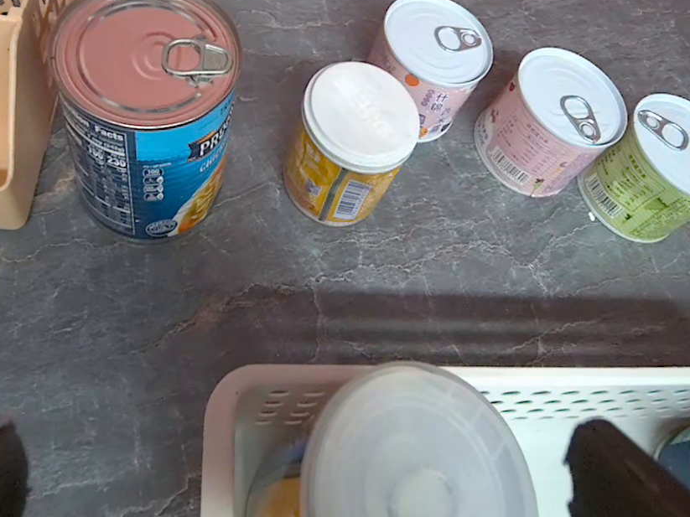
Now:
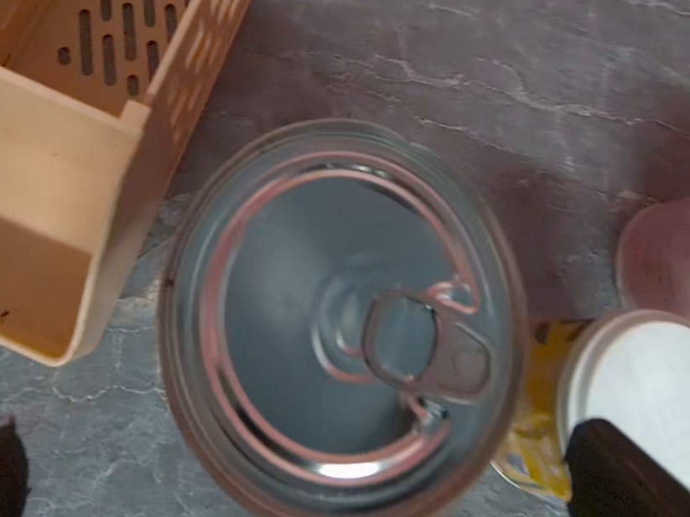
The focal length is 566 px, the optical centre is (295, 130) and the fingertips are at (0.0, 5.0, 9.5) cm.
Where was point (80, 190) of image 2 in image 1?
out of view
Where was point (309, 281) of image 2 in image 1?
[128, 45]
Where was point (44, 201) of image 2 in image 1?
out of view
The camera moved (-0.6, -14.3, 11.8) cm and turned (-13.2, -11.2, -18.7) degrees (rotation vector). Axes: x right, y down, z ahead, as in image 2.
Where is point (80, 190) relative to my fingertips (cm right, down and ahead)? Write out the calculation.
Match in image 1: out of view, so can't triangulate
Depth by eye ≈ 22.3 cm
Right of the camera ≈ -8.5 cm
Down from the camera ≈ 2.2 cm
From the fingertips = (right, down, depth) − fingertips = (-8.5, 2.2, 22.3) − (0.0, 5.0, 9.5) = (-8.5, -2.8, 12.8) cm
Would the fingertips close on that exact spot? no
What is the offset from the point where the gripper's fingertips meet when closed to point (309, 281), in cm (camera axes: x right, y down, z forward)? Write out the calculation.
Match in image 1: (128, 45)
Lens distortion: small
Corrected for the turn = (128, 45) rotated by (13.2, 11.2, 18.7) degrees = (293, -123)
Disparity in y = -123 − 281 = -404 px
Pixels from centre = -123 − 130 = -253 px
Depth = (focal length × move down − pixels from centre × move ahead) ÷ disparity = (566 × (-14.3) − (-253) × 11.8) ÷ (-404) = (-8093.8 − (-2985.4)) ÷ (-404) = -5108.4 ÷ (-404) = 12.6 cm
Right of the camera ≈ 0.3 cm
Down from the camera ≈ 3.1 cm
From the fingertips = (right, down, depth) − fingertips = (0.3, 3.1, 12.6) − (0.0, 5.0, 9.5) = (0.3, -1.9, 3.1) cm
Would the fingertips close on that exact spot? no
